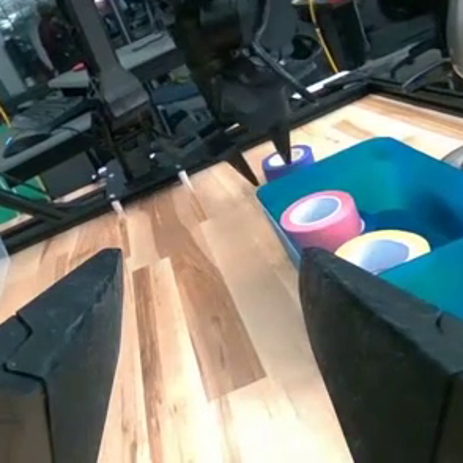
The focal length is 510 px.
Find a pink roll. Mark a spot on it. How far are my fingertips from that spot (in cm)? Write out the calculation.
Where the fingertips would meet: pixel (221, 270), depth ≈ 10.9 cm
Pink roll: pixel (320, 221), depth ≈ 35.7 cm
Ahead = object depth - fingertip depth = 35.7 - 10.9 = 24.8 cm
Right of the fingertips ≈ 9.3 cm
Down from the fingertips ≈ 0.8 cm
Straight-line distance = sqrt(ahead^2 + right^2 + down^2) = sqrt(24.8^2 + 9.3^2 + 0.8^2) = 26.5 cm
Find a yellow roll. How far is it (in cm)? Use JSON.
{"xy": [383, 249], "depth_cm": 33.4}
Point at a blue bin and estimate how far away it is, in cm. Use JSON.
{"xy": [418, 196], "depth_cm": 41.7}
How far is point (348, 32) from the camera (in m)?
2.620
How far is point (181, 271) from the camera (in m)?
0.519
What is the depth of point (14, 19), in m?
3.175
